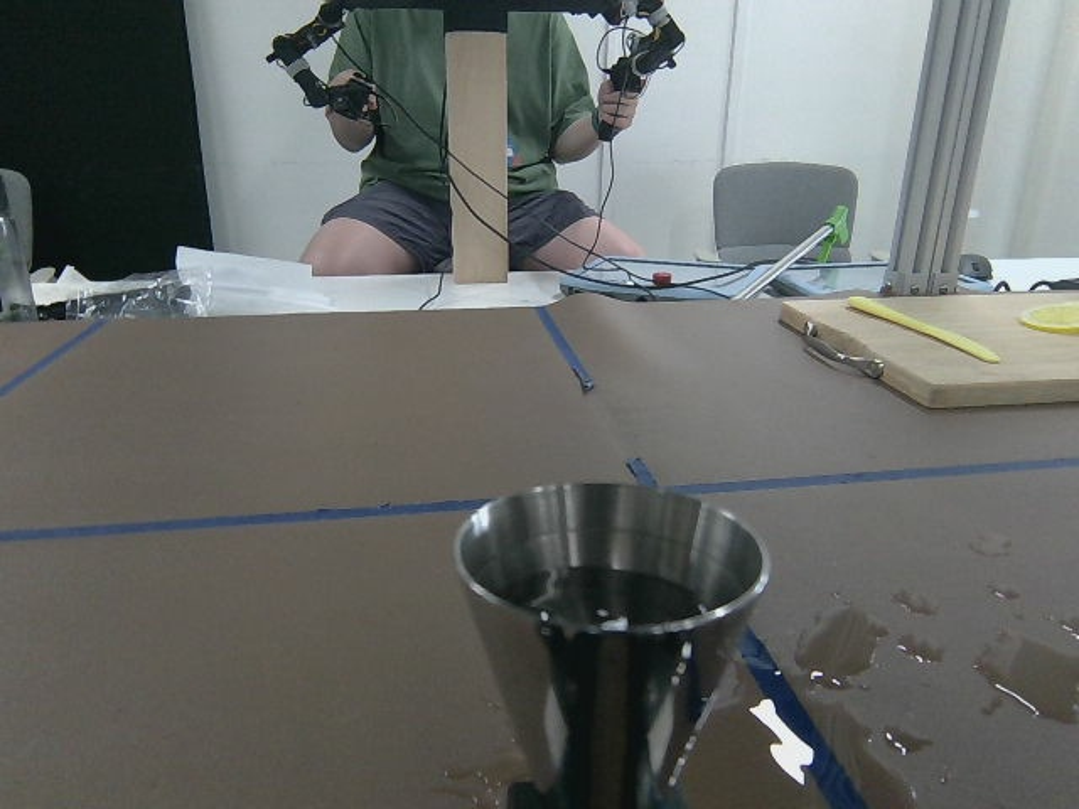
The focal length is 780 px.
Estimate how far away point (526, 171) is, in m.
1.696
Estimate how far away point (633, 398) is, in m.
0.530
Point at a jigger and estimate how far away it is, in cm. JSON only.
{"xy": [612, 590], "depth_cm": 19.1}
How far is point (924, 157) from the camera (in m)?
0.746
